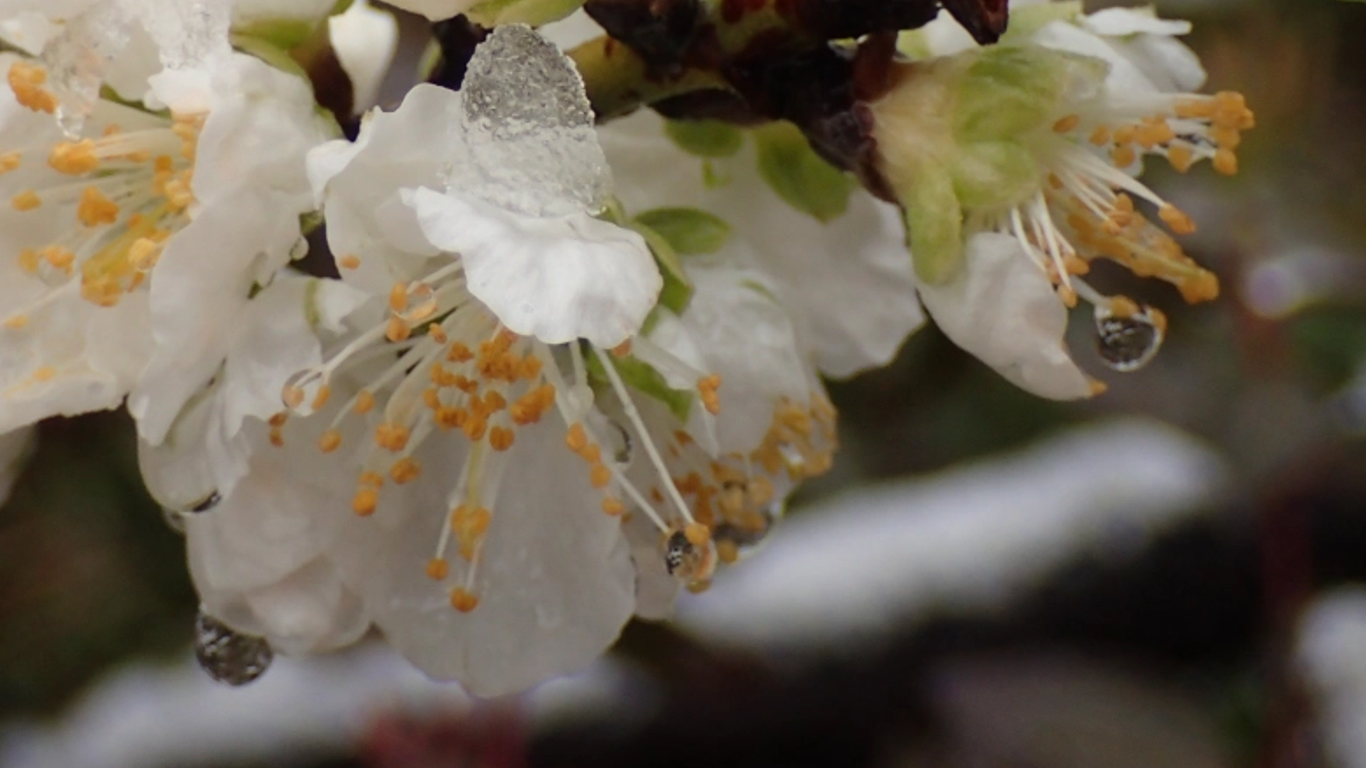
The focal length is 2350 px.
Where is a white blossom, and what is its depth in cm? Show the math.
Position in the image: (500, 398)
Opposite edges: (311, 646), (607, 172)
Size in the image = √((607 - 311)² + (646 - 172)²) = 559 px
True size ≈ 3.6 cm
Distance = focal length × true size / size in the image = 2350 × 3.6 / 559 = 15.1 cm
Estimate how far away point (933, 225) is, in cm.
14.3
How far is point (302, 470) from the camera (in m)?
0.15
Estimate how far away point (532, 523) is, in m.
0.16
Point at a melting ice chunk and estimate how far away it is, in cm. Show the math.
Position in the image: (526, 130)
Opposite edges: (500, 28), (554, 214)
Size in the image = √((554 - 500)² + (214 - 28)²) = 194 px
True size ≈ 1.2 cm
Distance = focal length × true size / size in the image = 2350 × 1.2 / 194 = 14.5 cm
